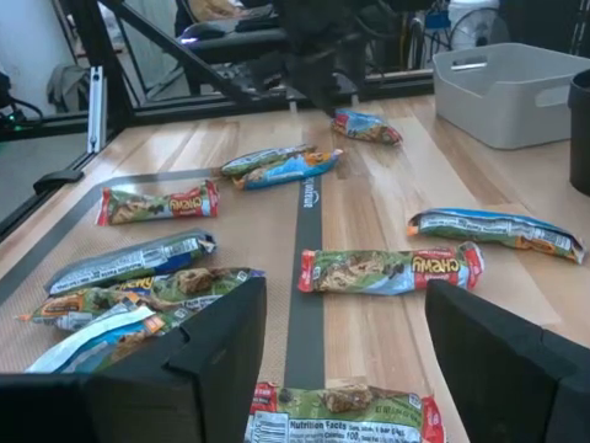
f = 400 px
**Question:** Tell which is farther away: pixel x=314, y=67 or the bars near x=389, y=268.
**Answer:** pixel x=314, y=67

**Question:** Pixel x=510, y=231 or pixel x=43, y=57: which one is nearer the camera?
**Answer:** pixel x=510, y=231

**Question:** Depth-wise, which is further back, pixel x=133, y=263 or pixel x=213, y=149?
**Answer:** pixel x=213, y=149

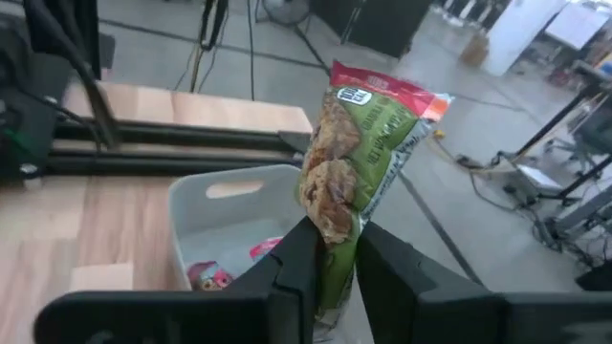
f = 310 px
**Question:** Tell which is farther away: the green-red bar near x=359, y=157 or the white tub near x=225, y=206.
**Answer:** white tub

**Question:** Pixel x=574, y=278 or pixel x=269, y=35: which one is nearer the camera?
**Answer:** pixel x=574, y=278

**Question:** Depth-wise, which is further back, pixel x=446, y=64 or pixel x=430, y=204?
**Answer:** pixel x=446, y=64

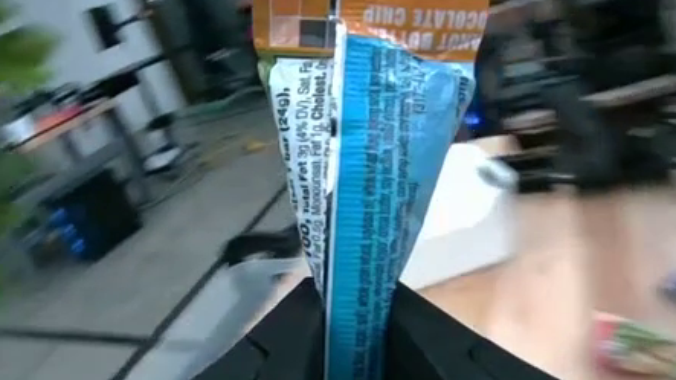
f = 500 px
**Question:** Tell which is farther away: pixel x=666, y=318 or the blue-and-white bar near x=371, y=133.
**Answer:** pixel x=666, y=318

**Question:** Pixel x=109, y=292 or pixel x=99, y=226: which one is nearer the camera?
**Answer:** pixel x=109, y=292

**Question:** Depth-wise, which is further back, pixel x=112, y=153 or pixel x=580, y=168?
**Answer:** pixel x=112, y=153

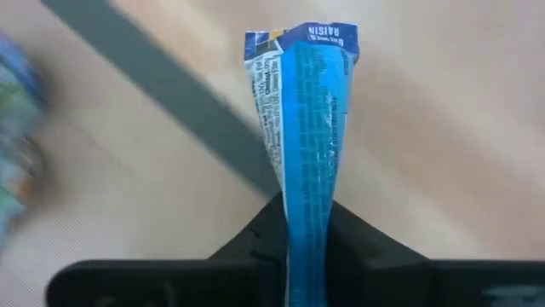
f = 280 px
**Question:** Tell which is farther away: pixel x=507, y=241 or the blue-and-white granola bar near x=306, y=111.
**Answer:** pixel x=507, y=241

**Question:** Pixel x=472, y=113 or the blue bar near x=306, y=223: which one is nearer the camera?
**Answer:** blue bar near x=306, y=223

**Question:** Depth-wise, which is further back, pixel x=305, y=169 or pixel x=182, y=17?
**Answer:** pixel x=182, y=17

